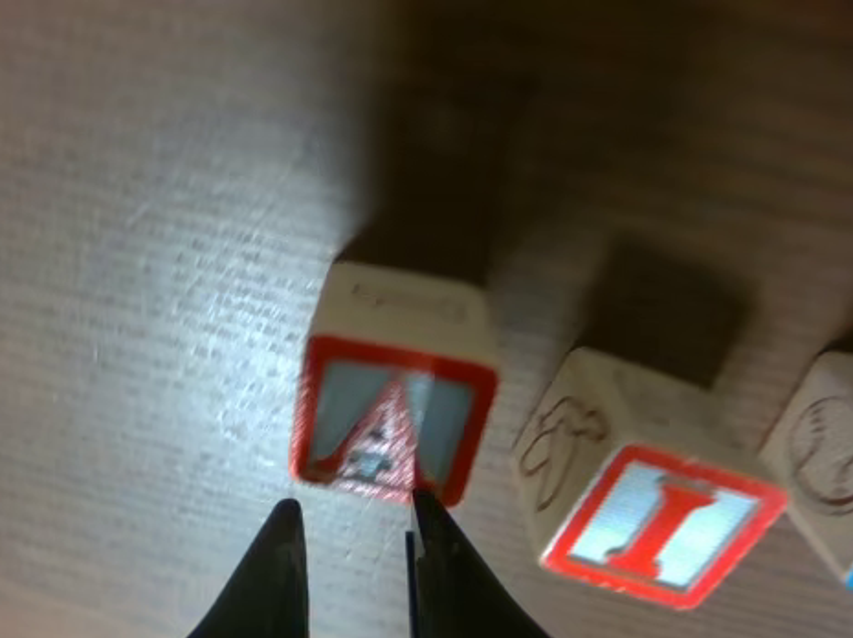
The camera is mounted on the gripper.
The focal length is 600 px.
<question>Tell me how the hand must move, in its own frame, to be at the cube at (397,385).</question>
<answer>right: 0.9 centimeters, up: 2.6 centimeters, forward: 0.6 centimeters</answer>
<question>Need to align with the block at (653,501): what's my horizontal and vertical correction?</question>
<answer>right: 5.0 centimeters, up: 0.7 centimeters</answer>
